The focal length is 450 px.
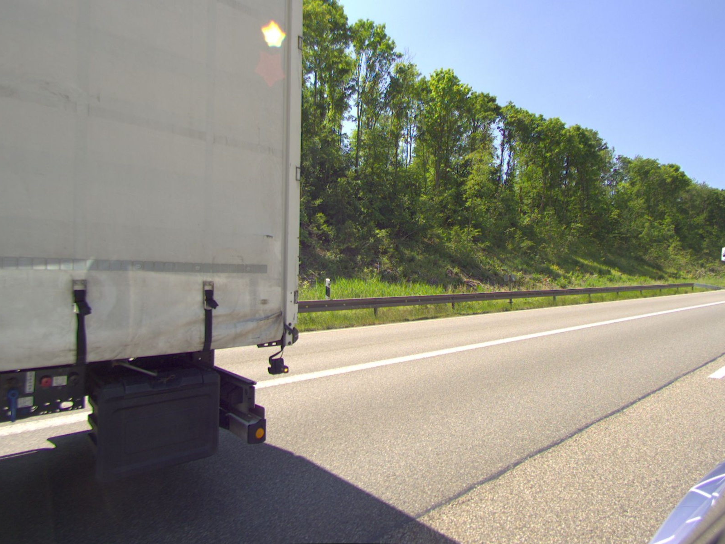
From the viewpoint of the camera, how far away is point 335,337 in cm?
1010

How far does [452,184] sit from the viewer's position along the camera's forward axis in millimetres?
64154

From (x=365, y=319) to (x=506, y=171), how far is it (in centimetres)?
7035

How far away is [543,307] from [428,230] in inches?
1156

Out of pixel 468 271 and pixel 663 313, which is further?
pixel 468 271

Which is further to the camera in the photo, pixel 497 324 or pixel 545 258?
pixel 545 258

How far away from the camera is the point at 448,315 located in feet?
50.5

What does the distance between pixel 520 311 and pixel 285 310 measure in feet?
32.0

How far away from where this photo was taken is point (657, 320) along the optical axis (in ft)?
46.4

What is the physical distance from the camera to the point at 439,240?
47722mm

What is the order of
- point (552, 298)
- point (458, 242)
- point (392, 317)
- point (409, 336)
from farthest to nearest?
point (458, 242) → point (552, 298) → point (392, 317) → point (409, 336)

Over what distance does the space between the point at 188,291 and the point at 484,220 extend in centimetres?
5061

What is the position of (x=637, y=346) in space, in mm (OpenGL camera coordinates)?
(5515, -1429, -9278)

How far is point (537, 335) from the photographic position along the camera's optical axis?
1070cm

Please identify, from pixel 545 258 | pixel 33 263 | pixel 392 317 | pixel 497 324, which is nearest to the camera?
pixel 33 263

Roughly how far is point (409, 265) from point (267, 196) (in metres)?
15.2

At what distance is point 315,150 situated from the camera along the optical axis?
319 centimetres

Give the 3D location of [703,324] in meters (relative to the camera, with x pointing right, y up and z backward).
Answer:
(9.74, -1.43, -13.31)

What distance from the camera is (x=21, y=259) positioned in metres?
1.88

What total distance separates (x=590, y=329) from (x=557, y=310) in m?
5.90

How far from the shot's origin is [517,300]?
20075 mm

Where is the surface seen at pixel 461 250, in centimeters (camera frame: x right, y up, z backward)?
(1037, 213, -4751)

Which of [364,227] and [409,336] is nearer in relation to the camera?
[409,336]
